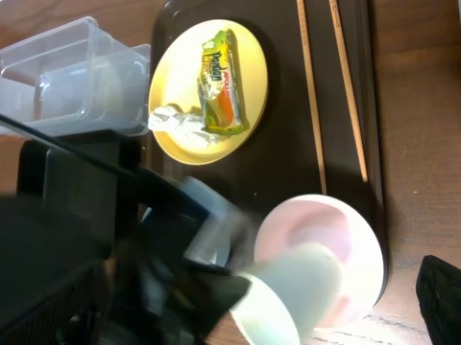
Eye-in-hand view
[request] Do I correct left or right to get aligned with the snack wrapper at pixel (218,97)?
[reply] left
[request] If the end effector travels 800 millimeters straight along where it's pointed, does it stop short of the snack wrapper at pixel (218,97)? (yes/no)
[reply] no
